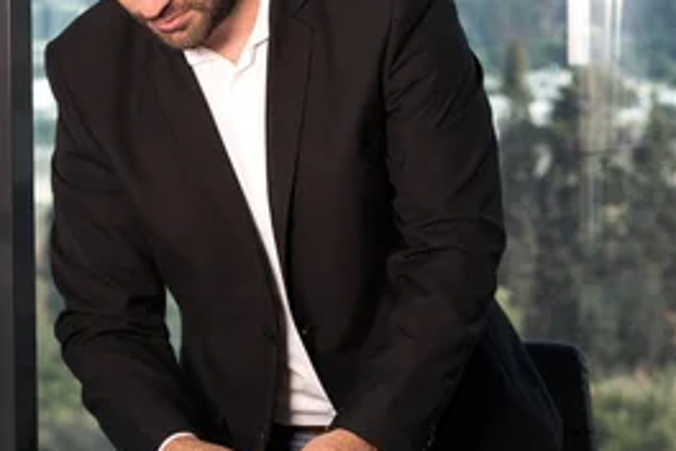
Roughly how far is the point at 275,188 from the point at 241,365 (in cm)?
23

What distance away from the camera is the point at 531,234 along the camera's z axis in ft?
15.0

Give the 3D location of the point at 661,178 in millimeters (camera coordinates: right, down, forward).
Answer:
(605, -89, 4483)

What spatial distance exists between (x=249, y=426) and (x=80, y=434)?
1.16 meters

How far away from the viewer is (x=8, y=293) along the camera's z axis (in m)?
3.77

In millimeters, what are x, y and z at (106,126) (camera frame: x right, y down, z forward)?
(-297, -126, 3098)

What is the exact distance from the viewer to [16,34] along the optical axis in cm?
376

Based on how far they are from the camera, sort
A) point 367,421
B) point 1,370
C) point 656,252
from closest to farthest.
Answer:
point 367,421 < point 1,370 < point 656,252

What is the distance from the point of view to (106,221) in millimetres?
3105

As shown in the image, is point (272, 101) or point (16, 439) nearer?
point (272, 101)

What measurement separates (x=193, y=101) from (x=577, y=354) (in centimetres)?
113

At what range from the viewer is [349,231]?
3.04 metres

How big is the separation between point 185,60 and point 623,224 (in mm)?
1616

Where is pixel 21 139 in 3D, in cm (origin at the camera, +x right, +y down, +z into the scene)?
(-49, -13, 378)

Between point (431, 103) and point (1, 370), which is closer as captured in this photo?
point (431, 103)

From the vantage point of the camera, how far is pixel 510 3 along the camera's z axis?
4600 mm

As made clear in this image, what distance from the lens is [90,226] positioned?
10.2 feet

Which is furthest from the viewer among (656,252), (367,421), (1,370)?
(656,252)

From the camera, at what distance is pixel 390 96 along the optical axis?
3067 mm

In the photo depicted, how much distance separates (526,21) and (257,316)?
1676 millimetres

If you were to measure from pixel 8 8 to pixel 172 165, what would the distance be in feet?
2.57

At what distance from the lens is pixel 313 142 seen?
3046mm

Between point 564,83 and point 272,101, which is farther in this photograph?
point 564,83
